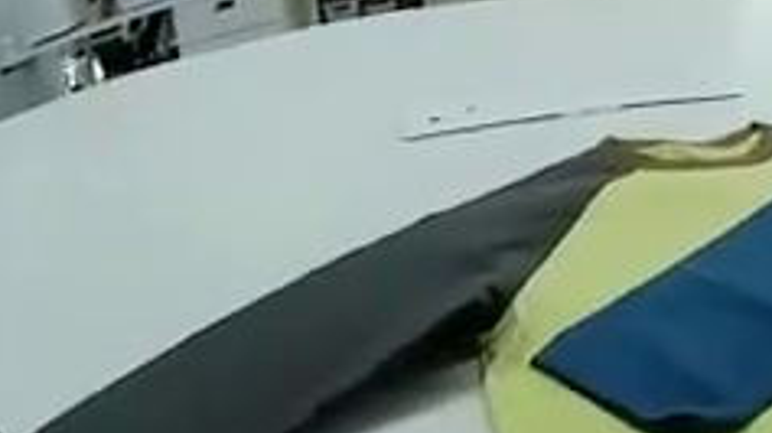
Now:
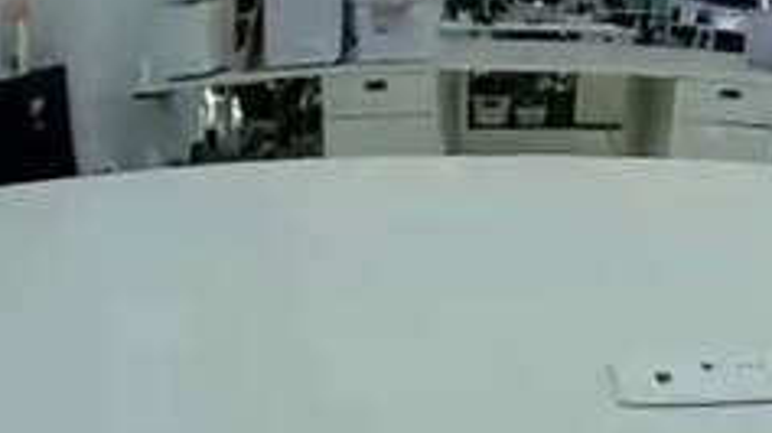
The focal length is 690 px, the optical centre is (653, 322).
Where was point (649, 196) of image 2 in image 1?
[457, 25]
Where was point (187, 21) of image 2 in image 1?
out of view
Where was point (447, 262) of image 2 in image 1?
[281, 95]
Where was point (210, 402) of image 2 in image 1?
[108, 211]
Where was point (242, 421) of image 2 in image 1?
[132, 213]
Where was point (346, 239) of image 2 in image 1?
[203, 101]
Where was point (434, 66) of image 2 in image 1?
out of view
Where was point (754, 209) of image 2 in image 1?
[539, 21]
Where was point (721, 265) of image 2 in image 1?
[500, 57]
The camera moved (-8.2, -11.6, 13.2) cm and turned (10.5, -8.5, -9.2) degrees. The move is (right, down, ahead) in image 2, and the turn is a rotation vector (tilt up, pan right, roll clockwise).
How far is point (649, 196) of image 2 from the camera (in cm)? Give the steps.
Same point in image 1: (457, 25)
Lens distortion: too large to triangulate
Depth ≈ 78.7 cm
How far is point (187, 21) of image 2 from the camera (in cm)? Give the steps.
Same point in image 1: out of view, so can't triangulate
Depth ≈ 173.1 cm
